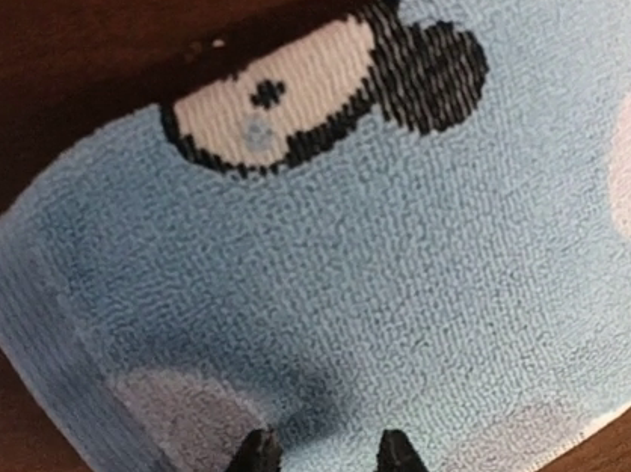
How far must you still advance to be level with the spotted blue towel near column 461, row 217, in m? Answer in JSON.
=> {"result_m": 0.026}
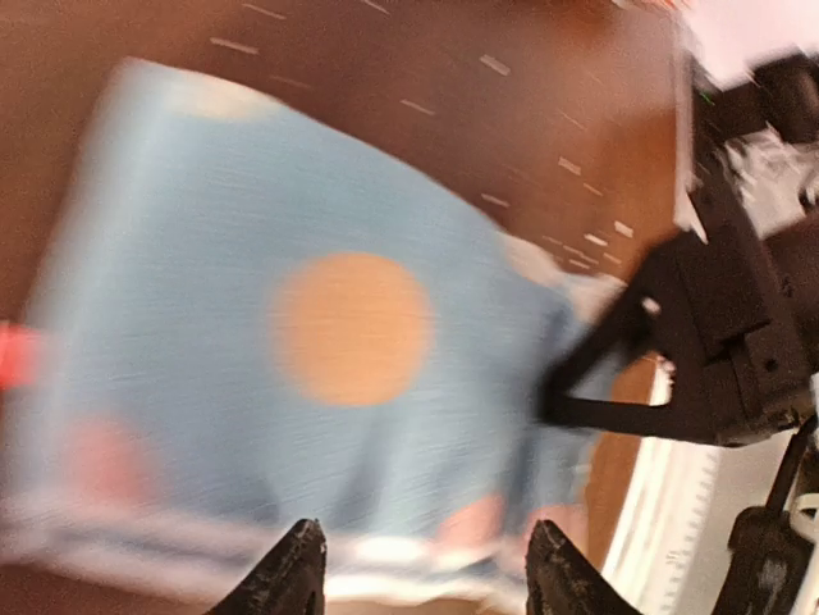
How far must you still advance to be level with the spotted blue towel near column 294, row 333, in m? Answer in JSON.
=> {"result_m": 0.047}
